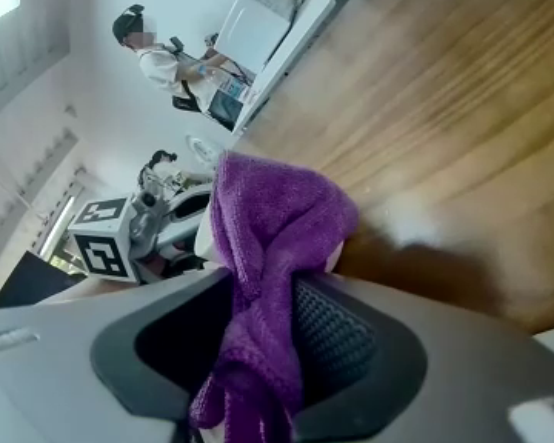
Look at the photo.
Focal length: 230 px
Estimate how far the spot at pixel (165,140) lies from the spot at pixel (226,345) in the physical scene. No need to be exact.
Approx. 337 centimeters.
is the spot at pixel (280,117) more distant from the lens than the spot at pixel (111,39)
Nope.
Please verify whether the lens is less than 18 centimeters from the spot at pixel (377,31).
Nope.
Of the spot at pixel (330,108) and the spot at pixel (226,345), which sits deeper in the scene?
The spot at pixel (330,108).
Please report the distance between the lens and the spot at pixel (165,140). No need to be exact.
Approx. 288 centimeters.
Would you say the spot at pixel (414,102) sits under 39 centimeters away from the camera?
Yep.
